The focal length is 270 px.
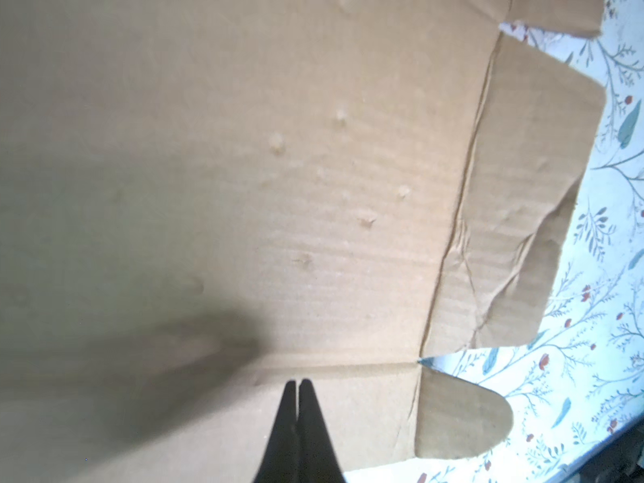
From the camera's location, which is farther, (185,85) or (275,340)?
(275,340)

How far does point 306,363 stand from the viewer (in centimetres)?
11.9

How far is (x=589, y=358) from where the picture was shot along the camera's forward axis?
0.774ft

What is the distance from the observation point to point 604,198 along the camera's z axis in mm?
207

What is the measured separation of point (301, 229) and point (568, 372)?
0.25 m

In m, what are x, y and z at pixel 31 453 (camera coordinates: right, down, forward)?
(-0.094, 0.064, 0.079)

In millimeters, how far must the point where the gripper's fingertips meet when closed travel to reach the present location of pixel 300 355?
25

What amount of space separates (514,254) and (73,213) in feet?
0.58

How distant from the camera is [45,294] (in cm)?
7.6

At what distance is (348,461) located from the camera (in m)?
0.14

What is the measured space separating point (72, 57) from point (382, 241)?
0.12 meters

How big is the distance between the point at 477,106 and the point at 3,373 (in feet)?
0.68

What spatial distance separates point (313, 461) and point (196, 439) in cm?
6.9

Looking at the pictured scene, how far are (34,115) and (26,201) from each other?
0.90 inches

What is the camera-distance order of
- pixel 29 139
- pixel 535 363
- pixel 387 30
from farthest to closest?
pixel 535 363 > pixel 387 30 > pixel 29 139

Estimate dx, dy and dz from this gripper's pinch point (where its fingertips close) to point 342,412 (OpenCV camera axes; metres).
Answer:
(0.019, 0.024, 0.036)

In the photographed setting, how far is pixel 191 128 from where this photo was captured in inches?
3.37

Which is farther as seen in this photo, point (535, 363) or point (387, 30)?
point (535, 363)

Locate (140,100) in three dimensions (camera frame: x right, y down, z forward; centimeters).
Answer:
(-5.6, -4.1, 7.9)

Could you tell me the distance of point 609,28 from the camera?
7.03 inches

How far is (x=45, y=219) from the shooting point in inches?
2.88

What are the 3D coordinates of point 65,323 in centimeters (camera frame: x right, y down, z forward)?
(-8.2, 2.4, 7.9)

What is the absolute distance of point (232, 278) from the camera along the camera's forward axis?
0.10 m

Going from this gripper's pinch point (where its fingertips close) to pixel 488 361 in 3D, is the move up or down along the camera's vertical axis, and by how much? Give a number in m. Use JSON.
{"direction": "down", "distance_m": 0.020}

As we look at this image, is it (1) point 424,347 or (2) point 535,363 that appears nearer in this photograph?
(1) point 424,347

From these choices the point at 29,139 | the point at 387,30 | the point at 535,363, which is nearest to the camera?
the point at 29,139

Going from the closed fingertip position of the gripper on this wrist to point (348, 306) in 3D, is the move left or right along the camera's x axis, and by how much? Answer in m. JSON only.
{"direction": "right", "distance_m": 0.021}
